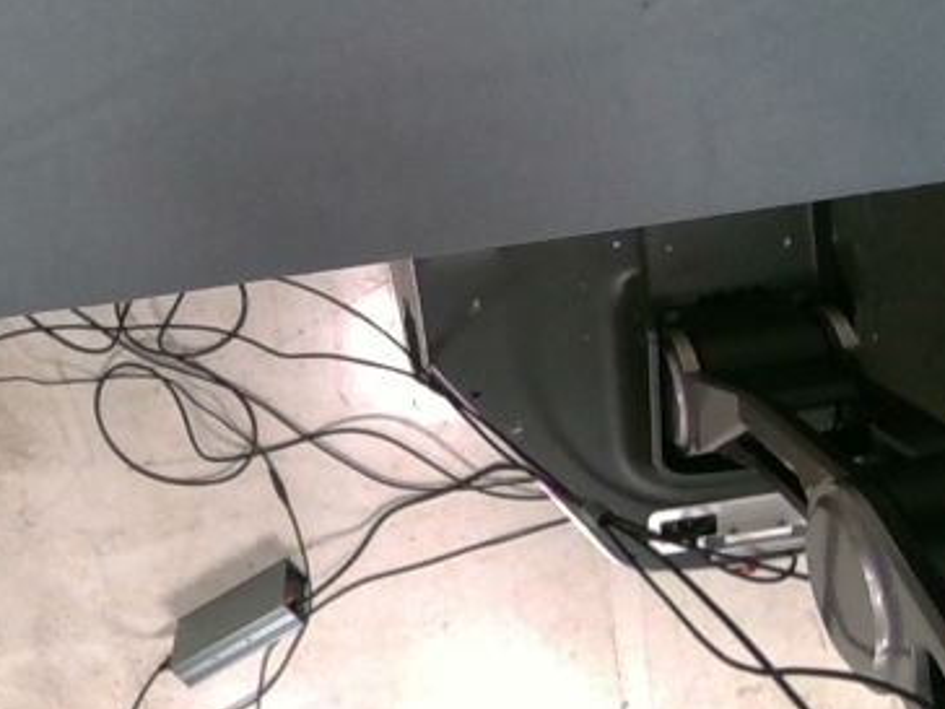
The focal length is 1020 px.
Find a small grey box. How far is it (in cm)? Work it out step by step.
Pixel: (240, 624)
Edges: (167, 664), (307, 583)
Apparent size = sqrt((307 - 167)^2 + (664 - 583)^2) = 162 px
Actual size: about 22.3 cm
Distance = focal length * actual size / apparent size = 1020 * 22.3 / 162 = 140.4 cm
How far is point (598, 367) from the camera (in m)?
1.007
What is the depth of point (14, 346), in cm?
122.6
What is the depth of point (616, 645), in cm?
148.9
